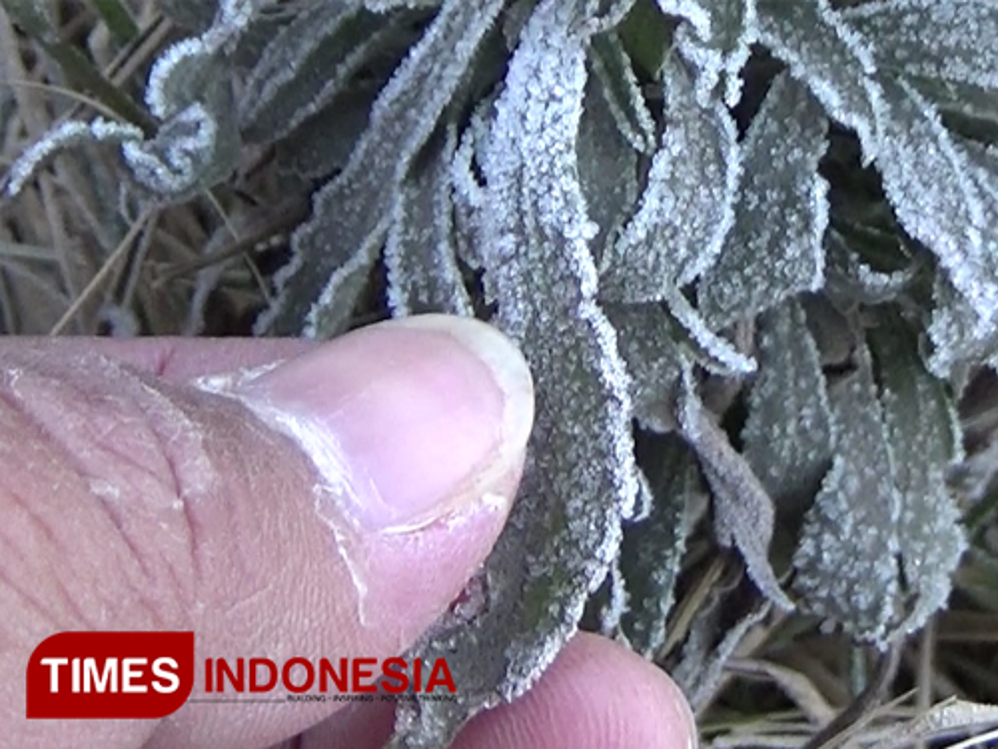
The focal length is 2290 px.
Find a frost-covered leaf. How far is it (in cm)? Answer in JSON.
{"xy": [883, 496], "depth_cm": 17.6}
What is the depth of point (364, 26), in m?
0.174
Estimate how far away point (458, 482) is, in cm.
15.4
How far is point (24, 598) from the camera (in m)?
0.138
